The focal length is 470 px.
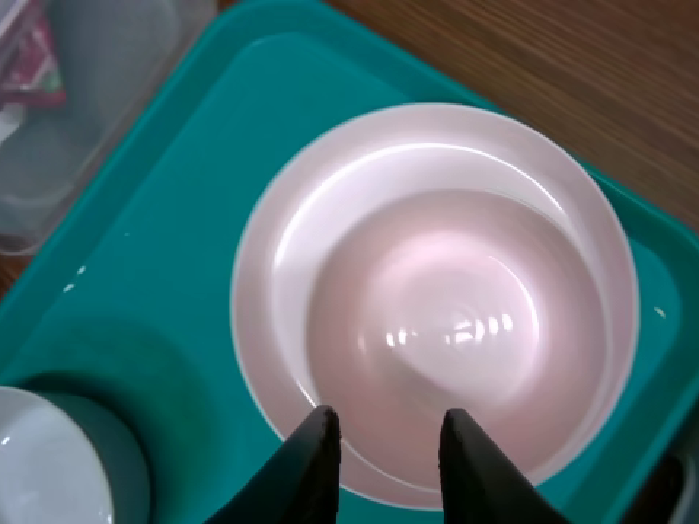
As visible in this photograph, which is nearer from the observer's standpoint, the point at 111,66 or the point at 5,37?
the point at 5,37

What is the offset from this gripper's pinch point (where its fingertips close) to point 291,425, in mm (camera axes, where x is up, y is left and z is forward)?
(-42, 34, 128)

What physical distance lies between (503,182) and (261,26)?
159 millimetres

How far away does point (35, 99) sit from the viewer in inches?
10.81

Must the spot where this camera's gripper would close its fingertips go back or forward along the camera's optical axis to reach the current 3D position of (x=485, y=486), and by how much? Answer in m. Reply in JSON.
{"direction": "back", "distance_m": 0.034}

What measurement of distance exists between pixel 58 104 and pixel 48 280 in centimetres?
10.2

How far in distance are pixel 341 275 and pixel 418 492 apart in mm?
107

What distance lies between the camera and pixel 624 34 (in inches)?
9.34

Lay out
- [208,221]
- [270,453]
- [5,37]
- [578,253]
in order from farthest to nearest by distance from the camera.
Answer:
[208,221], [270,453], [578,253], [5,37]

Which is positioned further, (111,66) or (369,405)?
(111,66)

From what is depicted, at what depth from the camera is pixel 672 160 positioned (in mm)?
225

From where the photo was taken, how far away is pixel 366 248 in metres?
0.240

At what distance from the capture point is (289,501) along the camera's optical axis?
0.060 metres

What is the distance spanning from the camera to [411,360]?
232 millimetres

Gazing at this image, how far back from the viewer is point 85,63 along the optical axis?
0.939 ft

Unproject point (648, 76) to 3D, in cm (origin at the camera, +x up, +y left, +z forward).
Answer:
(9.7, -15.6, 23.2)

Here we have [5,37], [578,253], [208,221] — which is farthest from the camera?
[208,221]

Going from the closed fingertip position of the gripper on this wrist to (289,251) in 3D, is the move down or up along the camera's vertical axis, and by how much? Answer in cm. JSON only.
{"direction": "up", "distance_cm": 4.0}

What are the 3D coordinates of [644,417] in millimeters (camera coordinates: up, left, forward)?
(-71, -135, 205)

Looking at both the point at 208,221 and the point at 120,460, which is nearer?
the point at 120,460

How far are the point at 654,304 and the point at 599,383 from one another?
0.161 ft

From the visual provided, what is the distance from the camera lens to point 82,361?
10.42 inches

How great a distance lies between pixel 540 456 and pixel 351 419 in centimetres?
8.8

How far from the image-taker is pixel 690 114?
0.742 ft

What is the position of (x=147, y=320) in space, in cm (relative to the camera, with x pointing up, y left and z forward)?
(-3.1, 10.7, 26.1)

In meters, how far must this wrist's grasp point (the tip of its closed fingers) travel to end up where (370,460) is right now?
0.136

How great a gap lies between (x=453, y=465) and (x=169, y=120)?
9.77 inches
